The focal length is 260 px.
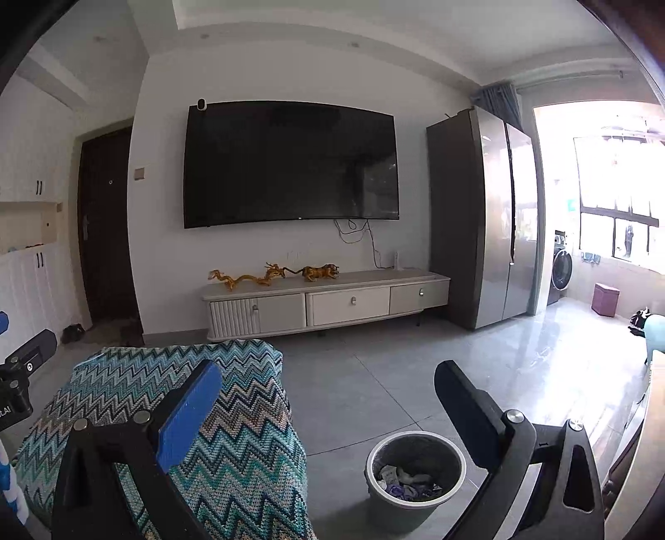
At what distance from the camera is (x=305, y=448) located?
2.726 feet

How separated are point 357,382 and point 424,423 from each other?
1.430 feet

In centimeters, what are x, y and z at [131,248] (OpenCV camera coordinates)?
(-139.9, -29.4, 141.2)

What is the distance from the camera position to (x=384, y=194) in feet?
6.024

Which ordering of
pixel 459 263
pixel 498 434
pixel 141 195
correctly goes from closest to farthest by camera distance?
pixel 498 434, pixel 141 195, pixel 459 263

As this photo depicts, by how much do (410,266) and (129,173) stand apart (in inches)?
94.35

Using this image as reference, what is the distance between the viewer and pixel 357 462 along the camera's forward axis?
2.490ft

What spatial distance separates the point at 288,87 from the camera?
146.0 centimetres

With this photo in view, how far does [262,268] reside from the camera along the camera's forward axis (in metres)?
1.725

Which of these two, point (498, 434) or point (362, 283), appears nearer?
point (498, 434)

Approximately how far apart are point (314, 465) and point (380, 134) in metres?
2.112

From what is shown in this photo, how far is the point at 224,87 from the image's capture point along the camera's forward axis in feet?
4.321

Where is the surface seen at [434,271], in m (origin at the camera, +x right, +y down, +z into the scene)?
(0.947, -0.157, 2.149)

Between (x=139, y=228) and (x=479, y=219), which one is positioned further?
(x=479, y=219)

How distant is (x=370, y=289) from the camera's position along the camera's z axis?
67.84 inches

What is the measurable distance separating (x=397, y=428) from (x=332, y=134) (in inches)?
72.39

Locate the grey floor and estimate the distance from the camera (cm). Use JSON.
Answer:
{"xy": [373, 374], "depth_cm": 133.8}

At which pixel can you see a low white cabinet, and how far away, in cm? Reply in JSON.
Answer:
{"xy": [328, 303], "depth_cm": 165.5}

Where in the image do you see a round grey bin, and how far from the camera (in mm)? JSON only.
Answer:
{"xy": [416, 478], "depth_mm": 544}

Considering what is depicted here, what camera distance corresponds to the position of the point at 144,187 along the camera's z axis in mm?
1344

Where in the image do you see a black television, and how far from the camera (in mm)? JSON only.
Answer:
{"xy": [291, 164], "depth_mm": 1576}
